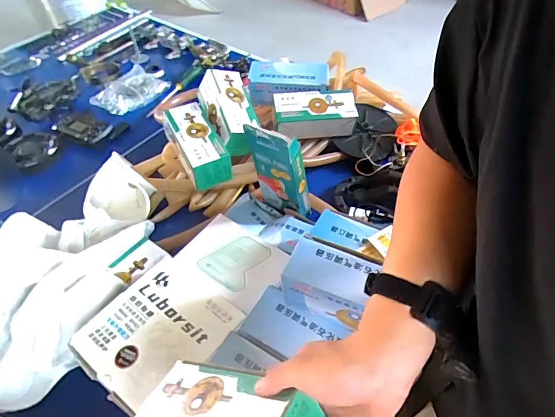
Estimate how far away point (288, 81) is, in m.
0.862
